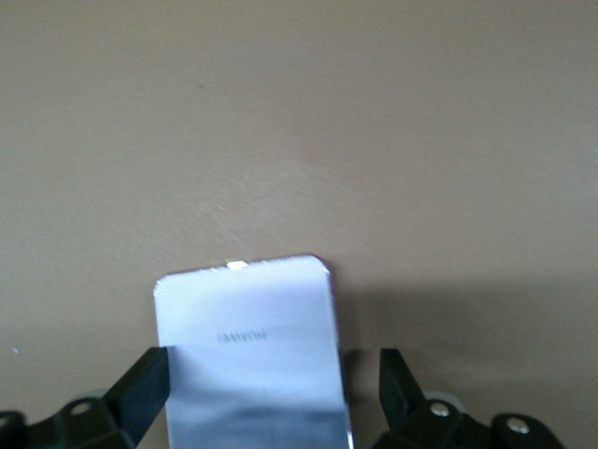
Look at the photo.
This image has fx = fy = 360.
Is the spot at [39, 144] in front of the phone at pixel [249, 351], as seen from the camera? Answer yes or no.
No.
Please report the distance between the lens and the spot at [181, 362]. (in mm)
148 mm.
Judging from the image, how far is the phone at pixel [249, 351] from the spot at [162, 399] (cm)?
3.9 cm.
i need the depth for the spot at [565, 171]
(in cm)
15.3 cm.
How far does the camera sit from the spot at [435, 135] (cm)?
16.0 cm.
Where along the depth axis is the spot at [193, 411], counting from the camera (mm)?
145 mm.
